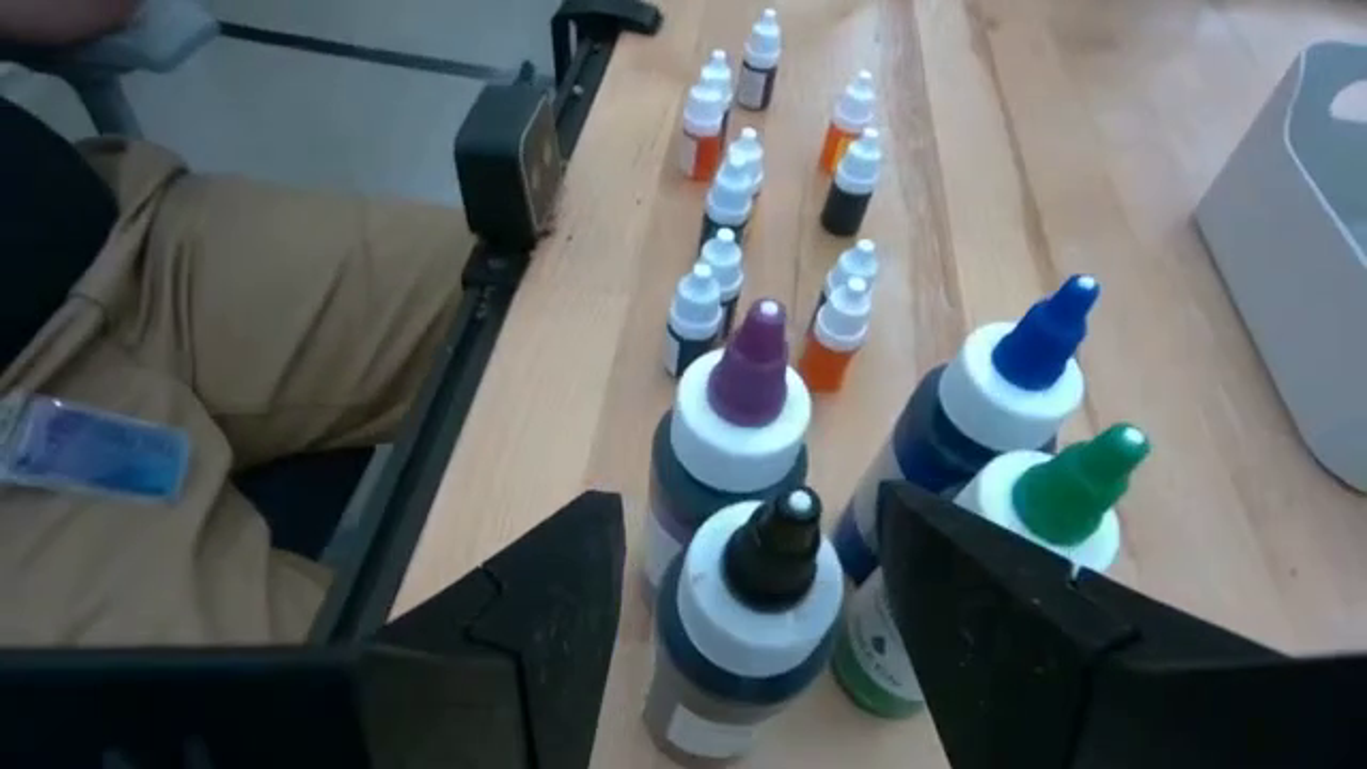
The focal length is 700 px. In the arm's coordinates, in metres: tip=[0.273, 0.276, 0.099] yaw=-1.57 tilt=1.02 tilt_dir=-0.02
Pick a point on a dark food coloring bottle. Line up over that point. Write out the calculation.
Dark food coloring bottle: pixel (748, 611)
Spot straight below the gripper: (708, 692)
Offset right in the image ~ -0.001 m
Offset up in the image ~ -0.014 m, ignoring height (the point only appears above the landing spot because of the viewpoint)
Image right, in the arm's axes = (cos(yaw), sin(yaw)) = (cos(-1.57), sin(-1.57)) = (0.001, -1.000)
Image up, in the arm's axes = (-sin(yaw), cos(yaw)) = (1.000, 0.001)
Move = offset right * image right + offset up * image up = -0.001 * (0.001, -1.000) + (-0.014) * (1.000, 0.001) = (-0.014, 0.001) m
Goal = tip + move = (0.273, 0.276) + (-0.014, 0.001) = (0.259, 0.277) m
Length of the move = sqrt((-0.014)**2 + 0.001**2) = 0.014 m
Already lined up (within 0.02 m)? 0.014 < 0.02, so yes
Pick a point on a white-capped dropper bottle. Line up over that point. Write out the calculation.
White-capped dropper bottle: pixel (695, 308)
Spot straight below the gripper: (708, 692)
Offset right in the image ~ -0.006 m
Offset up in the image ~ 0.113 m
Image right, in the arm's axes = (cos(yaw), sin(yaw)) = (cos(-1.57), sin(-1.57)) = (0.001, -1.000)
Image up, in the arm's axes = (-sin(yaw), cos(yaw)) = (1.000, 0.001)
Move = offset right * image right + offset up * image up = -0.006 * (0.001, -1.000) + 0.113 * (1.000, 0.001) = (0.113, 0.006) m
Goal = tip + move = (0.273, 0.276) + (0.113, 0.006) = (0.386, 0.282) m
Length of the move = sqrt(0.113**2 + 0.006**2) = 0.113 m
Already lined up (within 0.02 m)? 0.113 >= 0.02, so no
